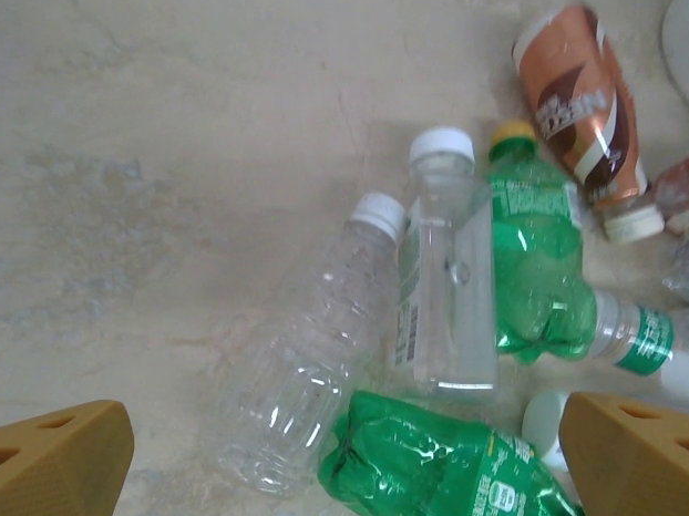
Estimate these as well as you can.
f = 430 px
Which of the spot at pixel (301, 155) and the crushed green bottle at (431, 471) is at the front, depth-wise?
the crushed green bottle at (431, 471)
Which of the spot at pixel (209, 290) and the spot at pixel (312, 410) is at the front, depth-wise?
the spot at pixel (312, 410)
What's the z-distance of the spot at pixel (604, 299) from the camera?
roughly 10.0 inches
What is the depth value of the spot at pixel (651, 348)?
roughly 9.6 inches
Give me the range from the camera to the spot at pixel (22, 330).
roughly 9.6 inches
